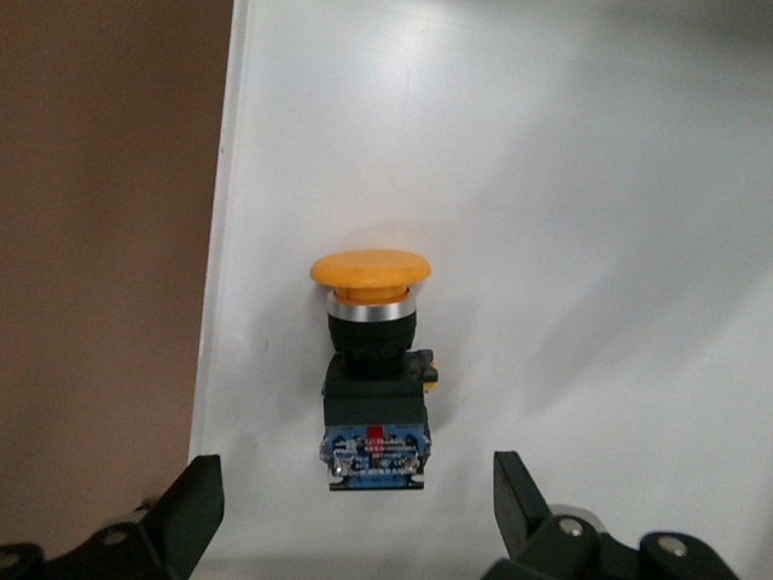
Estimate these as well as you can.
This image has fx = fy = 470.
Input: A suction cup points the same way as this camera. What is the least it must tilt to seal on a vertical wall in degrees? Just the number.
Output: 78
